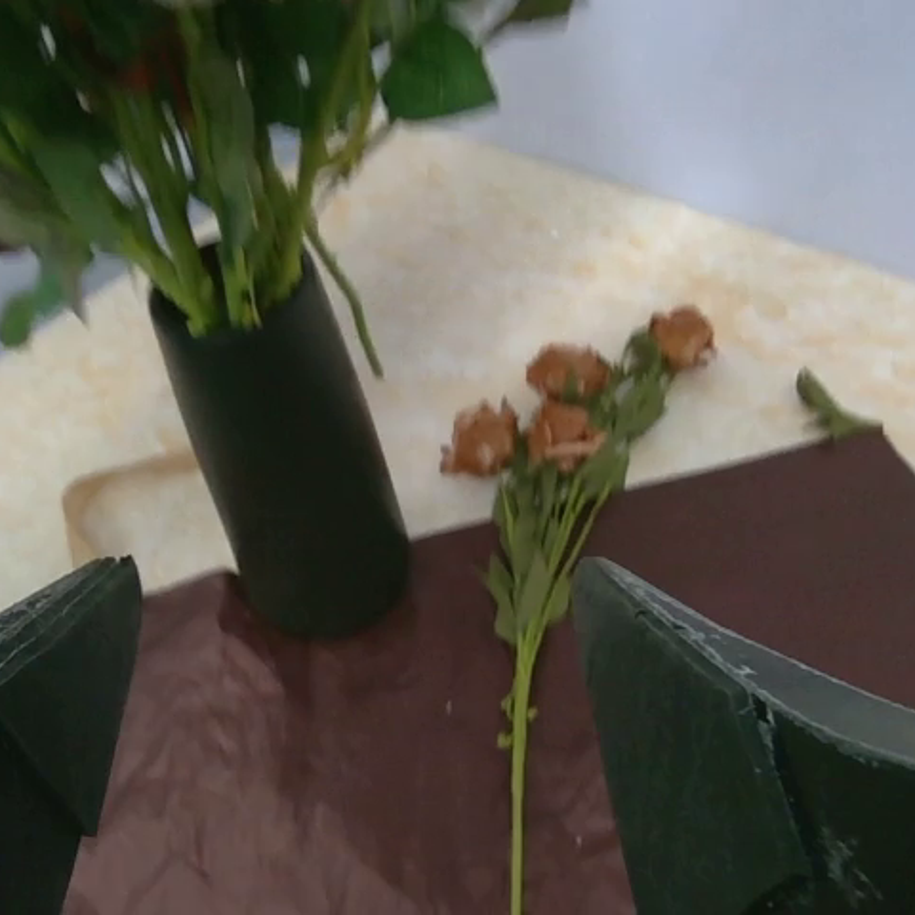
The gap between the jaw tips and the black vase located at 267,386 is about 19.8 centimetres.
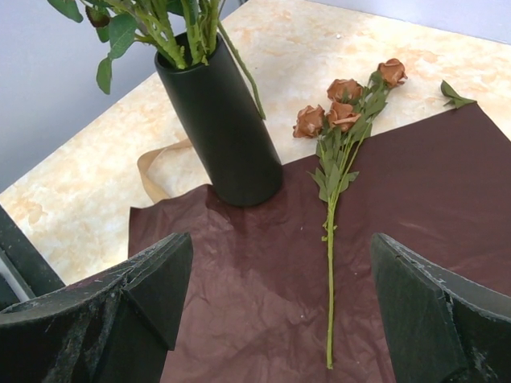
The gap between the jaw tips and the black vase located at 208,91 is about 23.1 centimetres.
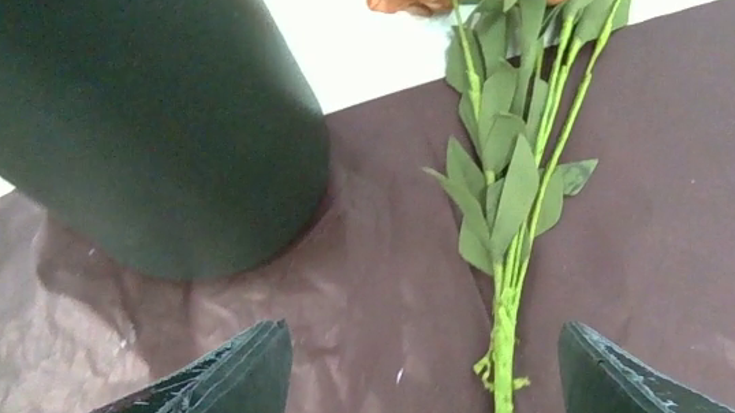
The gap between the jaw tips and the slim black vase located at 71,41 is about 9.8 centimetres.
